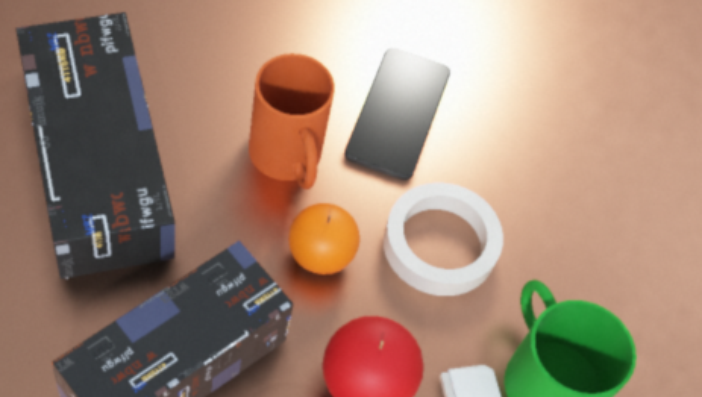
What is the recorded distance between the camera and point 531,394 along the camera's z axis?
0.92 meters

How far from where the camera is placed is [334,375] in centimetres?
89.3

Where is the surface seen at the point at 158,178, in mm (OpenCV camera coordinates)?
(-164, -18, 951)

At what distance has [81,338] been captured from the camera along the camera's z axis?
93.5 cm

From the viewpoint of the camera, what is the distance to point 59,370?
33.07 inches

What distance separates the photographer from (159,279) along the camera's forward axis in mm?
974

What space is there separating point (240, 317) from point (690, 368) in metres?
0.40

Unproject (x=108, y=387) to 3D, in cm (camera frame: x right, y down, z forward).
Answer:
(-18.4, 14.4, 83.9)

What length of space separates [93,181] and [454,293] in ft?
1.09

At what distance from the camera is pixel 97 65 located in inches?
39.46

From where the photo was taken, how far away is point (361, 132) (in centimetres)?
107.5

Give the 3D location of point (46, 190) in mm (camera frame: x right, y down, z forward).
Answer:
(-257, -8, 929)

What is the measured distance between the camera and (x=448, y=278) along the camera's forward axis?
0.99 m

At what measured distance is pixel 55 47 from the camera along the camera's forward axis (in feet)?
3.30
